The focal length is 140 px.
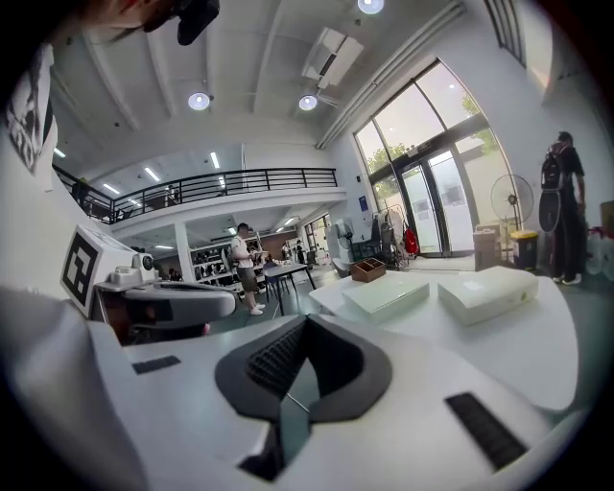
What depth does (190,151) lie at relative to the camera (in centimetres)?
385.5

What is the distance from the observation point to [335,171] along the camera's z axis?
200.20 inches

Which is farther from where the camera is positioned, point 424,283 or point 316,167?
point 316,167

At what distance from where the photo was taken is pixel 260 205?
3.722 m

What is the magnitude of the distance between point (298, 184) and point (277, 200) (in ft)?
3.586

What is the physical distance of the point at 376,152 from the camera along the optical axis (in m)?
3.691

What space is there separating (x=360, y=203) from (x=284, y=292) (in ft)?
11.457

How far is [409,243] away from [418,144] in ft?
7.937

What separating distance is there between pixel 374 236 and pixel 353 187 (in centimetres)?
179.2

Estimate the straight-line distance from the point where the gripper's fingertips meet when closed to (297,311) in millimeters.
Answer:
2446

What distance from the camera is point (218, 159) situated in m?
4.752

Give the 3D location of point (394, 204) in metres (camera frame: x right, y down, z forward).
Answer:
(2.401, -0.995, 3.507)

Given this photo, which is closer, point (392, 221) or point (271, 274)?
point (271, 274)

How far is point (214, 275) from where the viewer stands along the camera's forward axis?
3.696 m

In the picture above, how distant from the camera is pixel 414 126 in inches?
95.18

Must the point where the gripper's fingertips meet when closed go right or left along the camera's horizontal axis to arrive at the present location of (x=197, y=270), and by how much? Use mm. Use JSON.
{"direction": "left", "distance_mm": 3137}

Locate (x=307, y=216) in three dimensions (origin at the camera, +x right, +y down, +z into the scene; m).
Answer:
(0.041, -1.196, 6.814)

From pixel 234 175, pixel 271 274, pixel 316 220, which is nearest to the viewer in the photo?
pixel 271 274

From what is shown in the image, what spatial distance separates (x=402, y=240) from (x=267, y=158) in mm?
4667

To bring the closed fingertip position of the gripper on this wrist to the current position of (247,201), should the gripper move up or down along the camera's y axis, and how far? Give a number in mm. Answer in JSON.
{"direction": "up", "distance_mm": 1093}

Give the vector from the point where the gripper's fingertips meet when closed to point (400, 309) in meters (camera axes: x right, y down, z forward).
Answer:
(0.361, 0.204, 0.350)

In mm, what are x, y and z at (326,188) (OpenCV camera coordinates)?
(666, -1755, 4595)

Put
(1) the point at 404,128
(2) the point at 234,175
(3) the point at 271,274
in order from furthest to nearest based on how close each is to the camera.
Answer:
(2) the point at 234,175, (1) the point at 404,128, (3) the point at 271,274

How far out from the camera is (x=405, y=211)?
3.333 meters

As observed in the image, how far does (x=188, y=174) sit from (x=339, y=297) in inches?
297.08

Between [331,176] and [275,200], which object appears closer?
[275,200]

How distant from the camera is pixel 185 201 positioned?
329.6 centimetres
